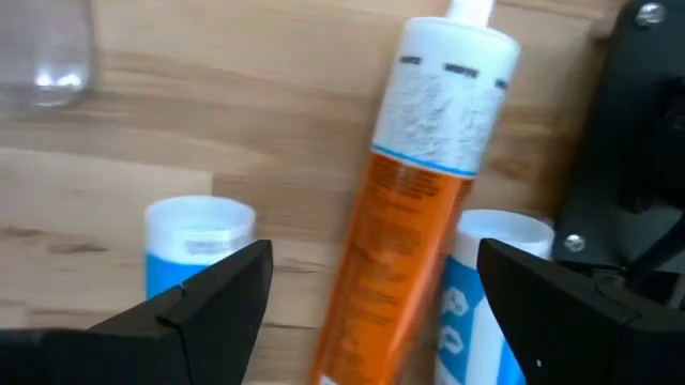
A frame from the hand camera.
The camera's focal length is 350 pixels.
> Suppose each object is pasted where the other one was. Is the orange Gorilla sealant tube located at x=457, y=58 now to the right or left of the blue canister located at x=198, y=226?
left
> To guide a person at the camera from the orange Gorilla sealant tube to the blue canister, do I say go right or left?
left
